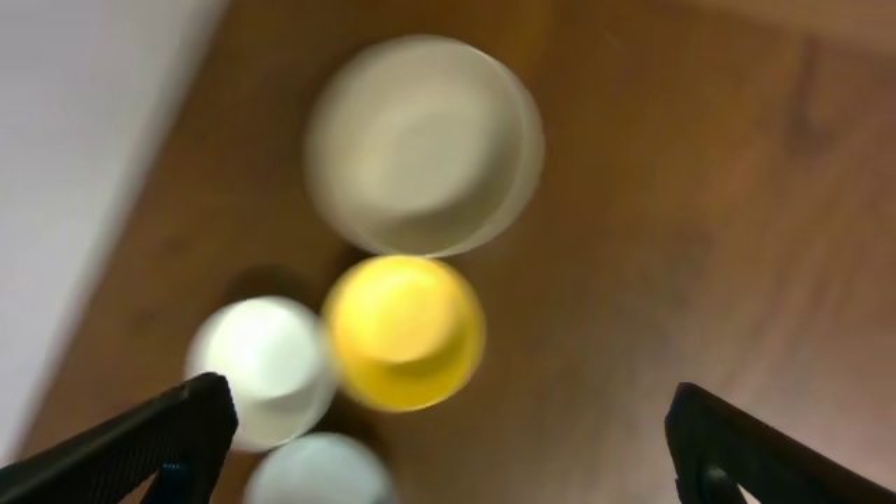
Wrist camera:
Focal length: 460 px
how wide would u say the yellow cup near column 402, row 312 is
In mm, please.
About 127 mm across.

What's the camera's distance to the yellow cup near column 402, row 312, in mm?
Somewhere near 391 mm.

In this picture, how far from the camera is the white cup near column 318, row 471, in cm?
39.4 cm from the camera.

